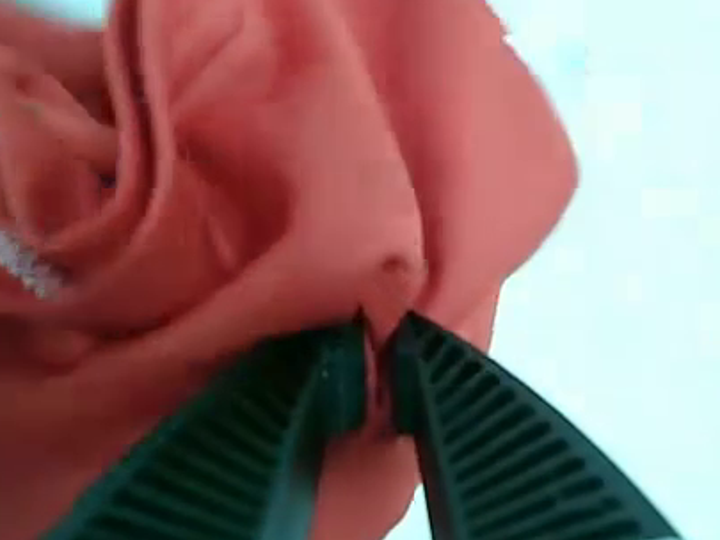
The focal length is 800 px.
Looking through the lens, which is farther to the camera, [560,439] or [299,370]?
[299,370]

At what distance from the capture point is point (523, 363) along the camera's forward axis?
227mm

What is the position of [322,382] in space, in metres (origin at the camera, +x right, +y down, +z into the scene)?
(-0.005, 0.016, 0.118)

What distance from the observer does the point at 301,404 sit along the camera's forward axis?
0.355 ft

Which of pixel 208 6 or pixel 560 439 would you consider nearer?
pixel 560 439

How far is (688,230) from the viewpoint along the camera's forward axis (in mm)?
208

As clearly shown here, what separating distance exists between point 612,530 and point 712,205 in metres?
0.144

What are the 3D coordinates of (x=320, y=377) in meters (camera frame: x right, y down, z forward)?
(-0.006, 0.015, 0.116)

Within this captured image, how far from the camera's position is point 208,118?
14.6 cm

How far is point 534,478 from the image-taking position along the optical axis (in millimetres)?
92

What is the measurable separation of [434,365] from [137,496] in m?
0.044

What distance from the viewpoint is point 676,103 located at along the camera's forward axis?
196 millimetres

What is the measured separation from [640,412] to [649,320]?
0.095 feet

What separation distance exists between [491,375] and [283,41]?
0.076 m

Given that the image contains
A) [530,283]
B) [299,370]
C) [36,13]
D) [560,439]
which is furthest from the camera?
[530,283]

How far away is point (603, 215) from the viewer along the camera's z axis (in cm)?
20.9

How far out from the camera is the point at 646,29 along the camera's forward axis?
0.621ft

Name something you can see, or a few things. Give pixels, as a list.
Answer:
- crumpled red shirt (256, 164)
